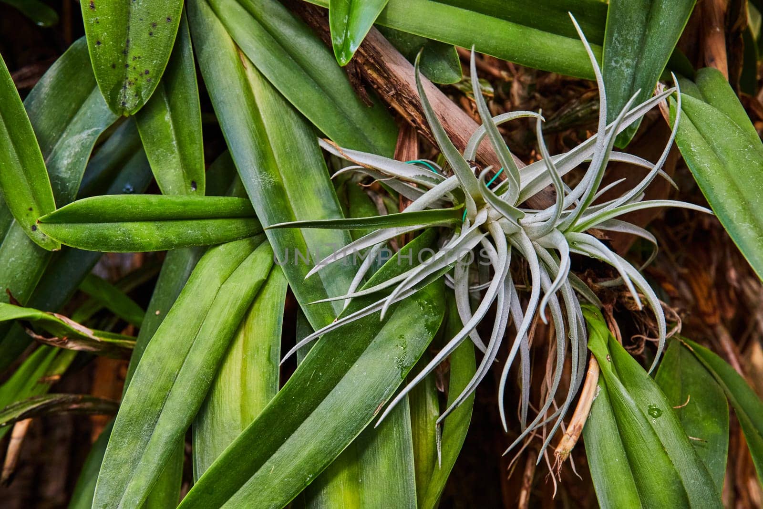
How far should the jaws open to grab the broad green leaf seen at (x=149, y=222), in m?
0.027
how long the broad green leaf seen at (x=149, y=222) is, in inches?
4.1
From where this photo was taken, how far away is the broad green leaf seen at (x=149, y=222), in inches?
11.1
